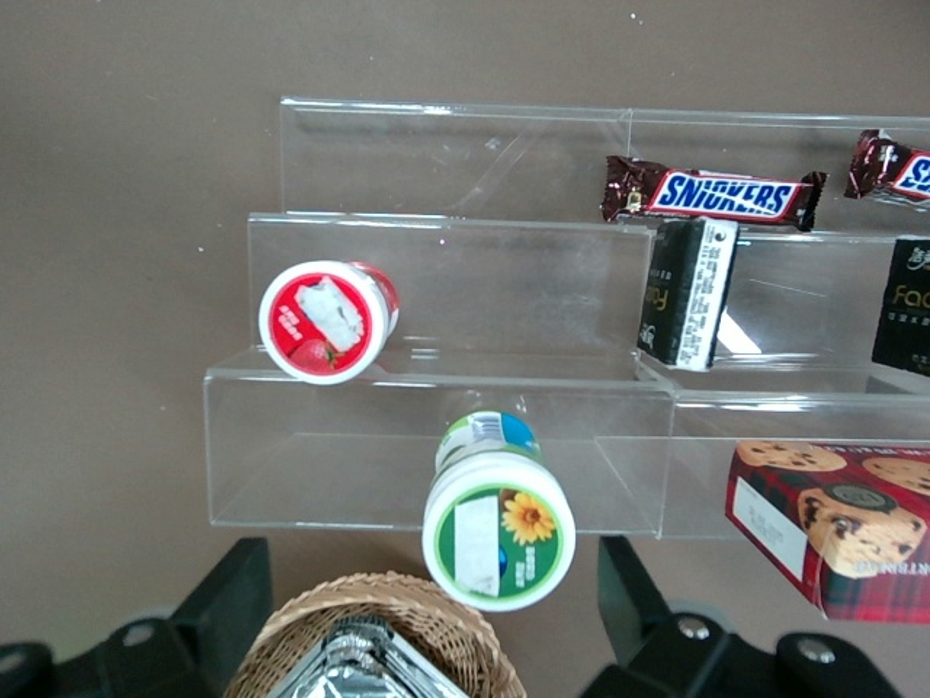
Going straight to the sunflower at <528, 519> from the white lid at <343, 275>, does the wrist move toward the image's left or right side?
right
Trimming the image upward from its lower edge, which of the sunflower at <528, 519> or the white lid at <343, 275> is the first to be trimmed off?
the sunflower
